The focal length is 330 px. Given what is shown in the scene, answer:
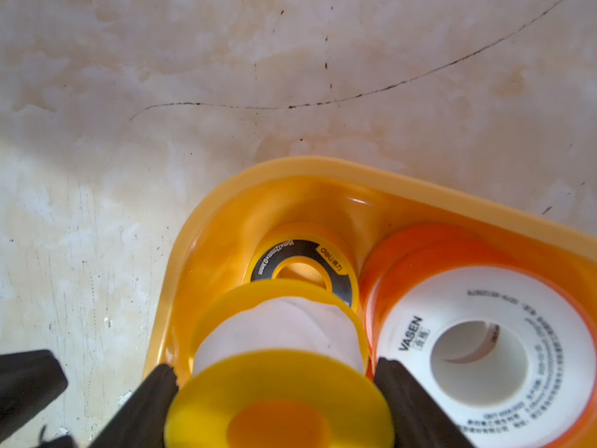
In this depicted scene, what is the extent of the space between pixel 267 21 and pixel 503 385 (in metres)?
0.17

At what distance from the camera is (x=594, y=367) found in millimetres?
120

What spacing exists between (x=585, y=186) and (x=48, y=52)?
0.28 meters

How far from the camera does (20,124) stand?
6.83 inches

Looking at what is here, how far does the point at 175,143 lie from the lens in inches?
6.67

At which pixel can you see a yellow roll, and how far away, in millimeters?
(279, 398), 86 millimeters

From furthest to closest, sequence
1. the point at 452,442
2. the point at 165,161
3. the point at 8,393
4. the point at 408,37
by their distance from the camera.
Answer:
the point at 165,161 → the point at 408,37 → the point at 8,393 → the point at 452,442

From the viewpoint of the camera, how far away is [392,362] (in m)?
0.10

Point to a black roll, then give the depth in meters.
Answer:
(306, 250), 0.147 meters

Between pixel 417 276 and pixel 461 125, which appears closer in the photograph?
pixel 417 276

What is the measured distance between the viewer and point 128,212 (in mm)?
180

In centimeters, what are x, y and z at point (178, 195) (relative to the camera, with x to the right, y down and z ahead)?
(-6.7, -1.5, 17.6)

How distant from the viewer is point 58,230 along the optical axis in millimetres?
185

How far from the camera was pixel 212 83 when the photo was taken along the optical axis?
6.35 inches

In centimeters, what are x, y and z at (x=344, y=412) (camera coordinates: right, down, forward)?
(1.1, 4.4, 8.7)

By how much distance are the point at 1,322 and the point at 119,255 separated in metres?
0.10

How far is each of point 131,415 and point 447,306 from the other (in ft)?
0.34

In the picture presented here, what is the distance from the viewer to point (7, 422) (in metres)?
0.10

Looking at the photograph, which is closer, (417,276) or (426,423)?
(426,423)
